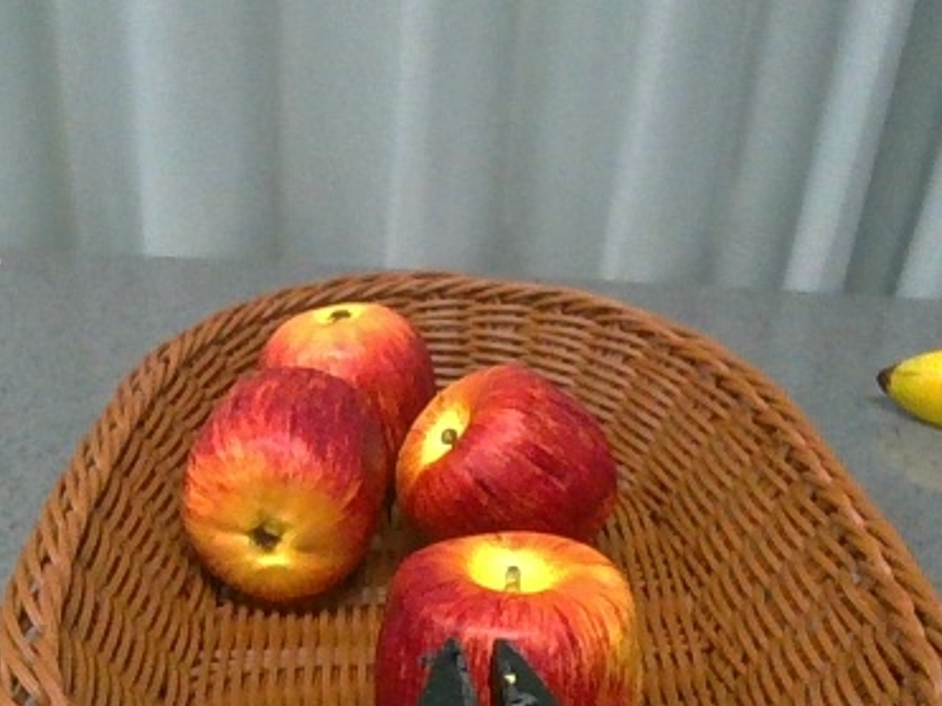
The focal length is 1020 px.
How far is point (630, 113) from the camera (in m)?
0.610
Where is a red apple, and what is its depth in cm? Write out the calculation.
Pixel: (504, 453)
Endpoints: (400, 449), (610, 453)
Size in the image = sqrt((610 - 400)^2 + (453 - 449)^2) = 210 px
Physical size: about 6.8 cm
Depth = focal length * physical size / size in the image = 1020 * 6.8 / 210 = 33.0 cm
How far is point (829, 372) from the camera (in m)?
0.543
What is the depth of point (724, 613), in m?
0.321
